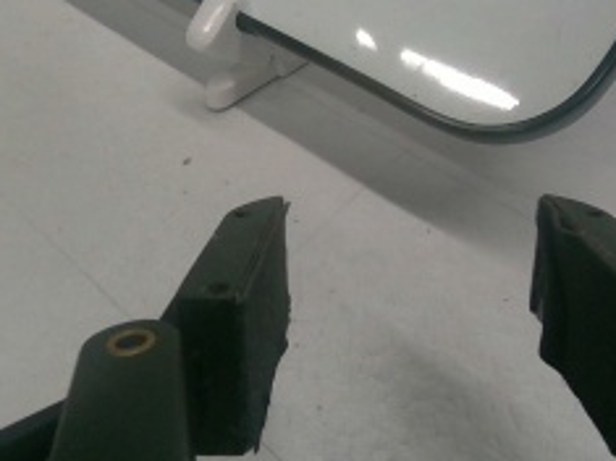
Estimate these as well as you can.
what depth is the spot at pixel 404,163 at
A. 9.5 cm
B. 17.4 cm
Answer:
B
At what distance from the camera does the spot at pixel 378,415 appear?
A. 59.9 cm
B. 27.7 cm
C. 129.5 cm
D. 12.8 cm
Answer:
D
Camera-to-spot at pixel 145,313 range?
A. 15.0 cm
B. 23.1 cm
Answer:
A
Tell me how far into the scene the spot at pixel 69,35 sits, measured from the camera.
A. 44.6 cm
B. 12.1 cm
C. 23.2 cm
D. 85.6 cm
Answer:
C
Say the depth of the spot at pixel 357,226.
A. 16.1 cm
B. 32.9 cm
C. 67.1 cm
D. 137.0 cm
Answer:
A
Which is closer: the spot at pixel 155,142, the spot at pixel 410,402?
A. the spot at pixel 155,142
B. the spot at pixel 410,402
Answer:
B
